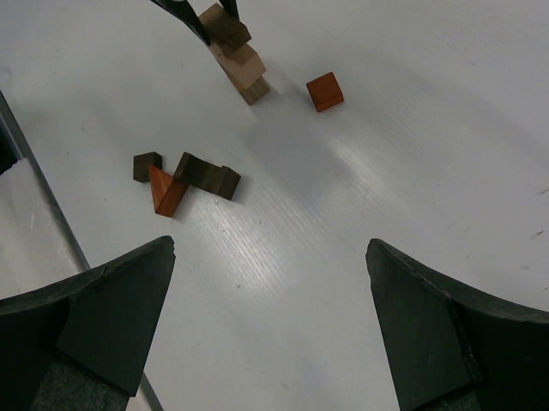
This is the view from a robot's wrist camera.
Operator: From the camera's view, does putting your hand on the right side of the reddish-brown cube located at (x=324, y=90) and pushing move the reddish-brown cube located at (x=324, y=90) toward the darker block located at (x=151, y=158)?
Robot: yes
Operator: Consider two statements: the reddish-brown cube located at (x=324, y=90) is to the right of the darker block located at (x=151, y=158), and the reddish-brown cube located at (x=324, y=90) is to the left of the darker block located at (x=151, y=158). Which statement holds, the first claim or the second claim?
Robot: the first claim
